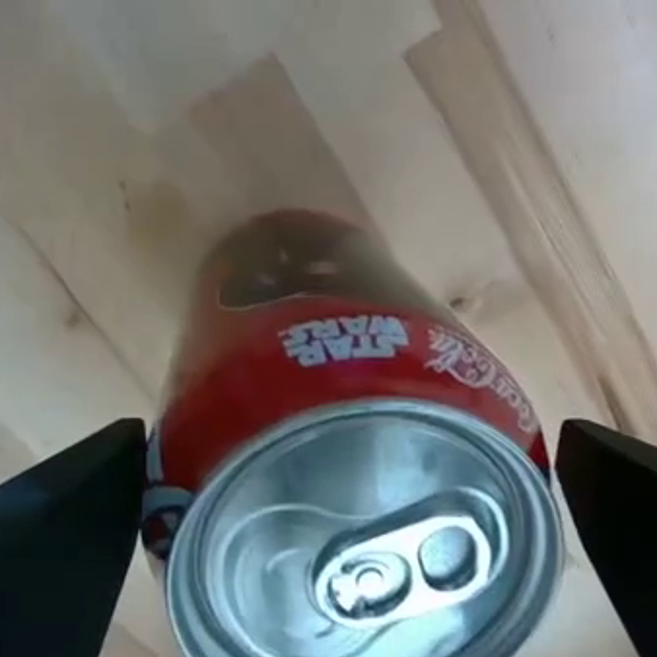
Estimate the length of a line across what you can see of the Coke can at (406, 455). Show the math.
True span ≈ 5.7 cm
Endpoints: (151, 452), (547, 457)
Span in pixels = sqrt((547 - 151)^2 + (457 - 452)^2) = 396 px
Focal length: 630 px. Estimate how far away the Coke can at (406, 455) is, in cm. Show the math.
Depth = focal length * true span / span in pixels = 630 * 5.7 / 396 = 9.1 cm
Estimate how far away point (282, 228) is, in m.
0.18
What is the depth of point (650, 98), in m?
0.18
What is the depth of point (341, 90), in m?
0.18
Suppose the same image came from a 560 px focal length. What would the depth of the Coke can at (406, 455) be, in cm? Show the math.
Depth = focal length * true span / span in pixels = 560 * 5.7 / 396 = 8.1 cm
